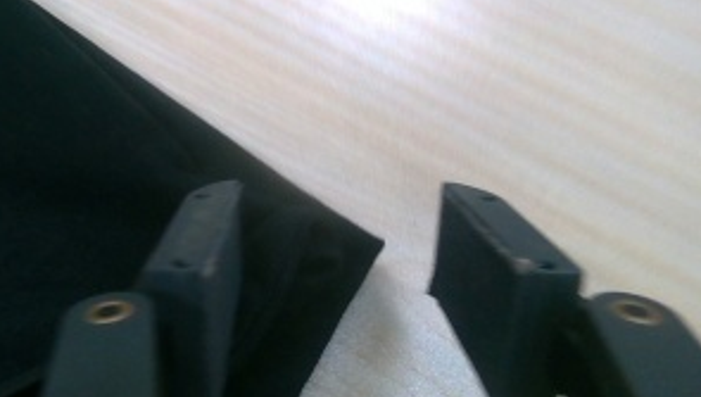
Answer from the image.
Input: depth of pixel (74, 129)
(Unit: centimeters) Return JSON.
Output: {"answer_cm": 11.0}
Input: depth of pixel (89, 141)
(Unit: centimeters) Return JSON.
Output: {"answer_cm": 10.9}
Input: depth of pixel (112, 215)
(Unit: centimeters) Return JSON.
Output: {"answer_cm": 10.4}
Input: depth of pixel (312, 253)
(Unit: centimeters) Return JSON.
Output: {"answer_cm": 10.8}
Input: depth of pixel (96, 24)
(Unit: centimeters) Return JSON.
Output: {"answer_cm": 14.5}
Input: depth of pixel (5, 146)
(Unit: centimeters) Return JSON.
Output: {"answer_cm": 10.4}
